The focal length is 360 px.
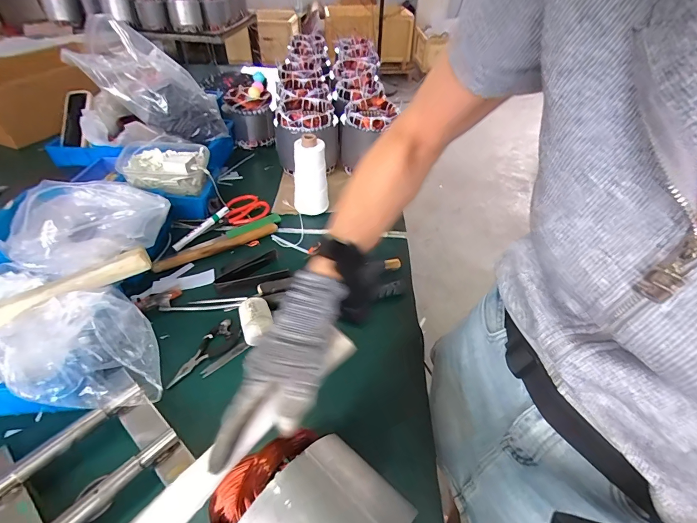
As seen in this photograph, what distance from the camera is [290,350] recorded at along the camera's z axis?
1.038ft

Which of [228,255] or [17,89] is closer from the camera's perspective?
[228,255]

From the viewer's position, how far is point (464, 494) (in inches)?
20.02

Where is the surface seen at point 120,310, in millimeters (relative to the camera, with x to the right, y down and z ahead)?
(-315, 68, 502)

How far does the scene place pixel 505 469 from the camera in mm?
414

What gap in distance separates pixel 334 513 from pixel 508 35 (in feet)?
1.221

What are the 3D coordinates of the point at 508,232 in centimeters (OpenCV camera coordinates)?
(91.0, -16.6, 207.3)

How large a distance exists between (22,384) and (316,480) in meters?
0.372

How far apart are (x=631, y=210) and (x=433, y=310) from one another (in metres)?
1.357

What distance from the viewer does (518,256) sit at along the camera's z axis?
0.332 m

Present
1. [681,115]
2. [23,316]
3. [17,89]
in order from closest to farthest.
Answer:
[681,115] < [23,316] < [17,89]

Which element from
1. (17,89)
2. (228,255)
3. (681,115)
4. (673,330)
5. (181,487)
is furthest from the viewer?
(17,89)

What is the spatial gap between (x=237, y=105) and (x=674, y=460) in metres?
1.021

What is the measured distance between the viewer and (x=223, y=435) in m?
0.307

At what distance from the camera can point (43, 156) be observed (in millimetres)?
901

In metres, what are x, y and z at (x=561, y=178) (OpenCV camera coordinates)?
(0.126, -0.049, 0.215)

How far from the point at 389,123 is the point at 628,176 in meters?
0.711

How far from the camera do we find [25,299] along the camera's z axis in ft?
1.615

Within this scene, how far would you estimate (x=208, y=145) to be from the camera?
0.858 metres

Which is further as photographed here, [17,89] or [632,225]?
[17,89]

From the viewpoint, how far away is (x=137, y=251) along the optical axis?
540 millimetres

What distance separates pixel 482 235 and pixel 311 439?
6.240ft

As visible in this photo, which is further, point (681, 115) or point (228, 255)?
point (228, 255)
